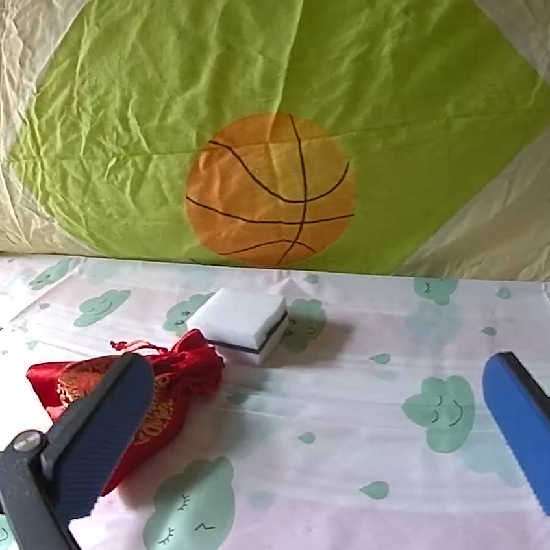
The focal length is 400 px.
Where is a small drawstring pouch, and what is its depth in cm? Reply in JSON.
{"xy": [167, 400], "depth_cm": 19.8}
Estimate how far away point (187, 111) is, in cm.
29.4
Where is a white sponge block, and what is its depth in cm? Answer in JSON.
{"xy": [241, 321], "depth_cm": 26.5}
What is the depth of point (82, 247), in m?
0.393
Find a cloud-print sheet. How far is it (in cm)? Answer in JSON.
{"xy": [328, 481], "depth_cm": 17.5}
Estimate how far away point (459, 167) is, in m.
0.301
